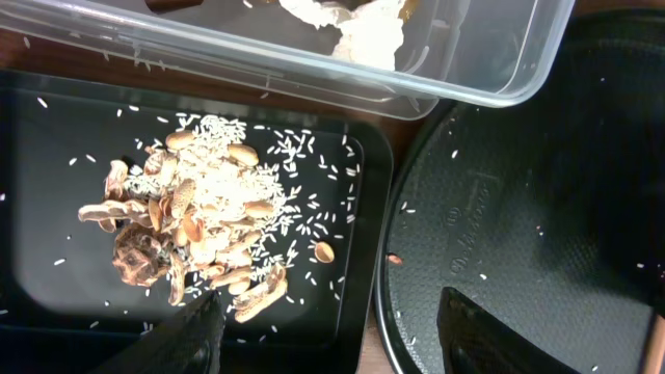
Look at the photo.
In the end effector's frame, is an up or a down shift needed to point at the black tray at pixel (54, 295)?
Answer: Down.
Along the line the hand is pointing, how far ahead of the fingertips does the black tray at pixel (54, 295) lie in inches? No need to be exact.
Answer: 4 inches.
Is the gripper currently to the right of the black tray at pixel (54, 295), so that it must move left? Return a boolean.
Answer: True
